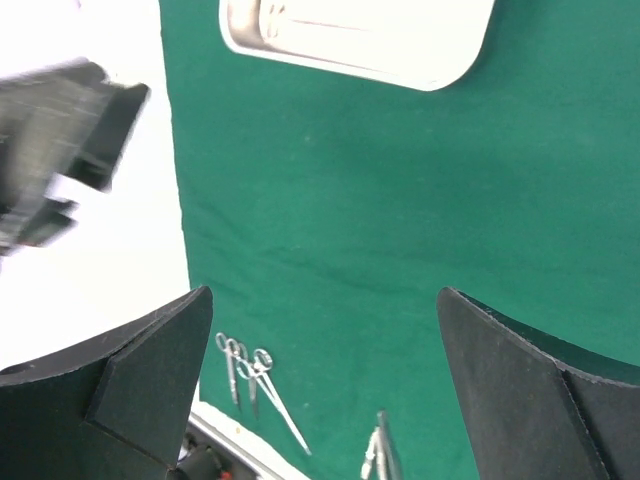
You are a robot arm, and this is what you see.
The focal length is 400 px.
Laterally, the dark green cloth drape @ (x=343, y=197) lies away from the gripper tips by 1.6 cm right.
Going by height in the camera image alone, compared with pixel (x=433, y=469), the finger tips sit higher.
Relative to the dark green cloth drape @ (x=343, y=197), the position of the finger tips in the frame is lower.
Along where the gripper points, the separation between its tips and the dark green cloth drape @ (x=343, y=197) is 19.8 cm.
